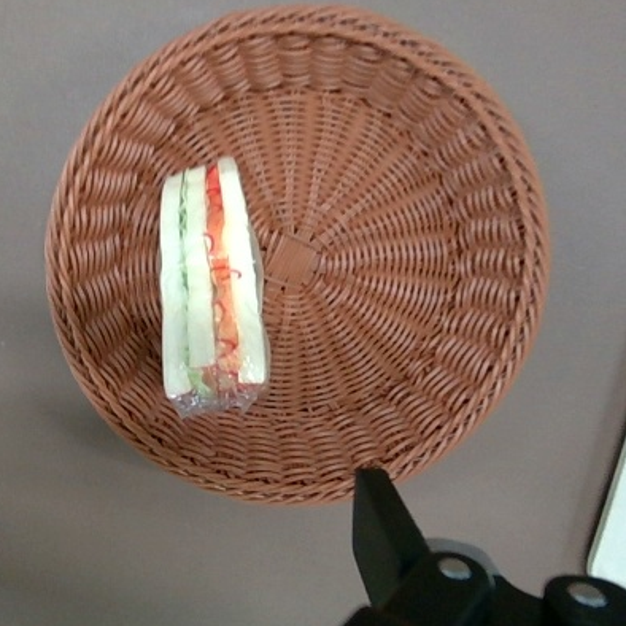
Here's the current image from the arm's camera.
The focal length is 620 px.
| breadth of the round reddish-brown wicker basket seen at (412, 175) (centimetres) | 29.0 |
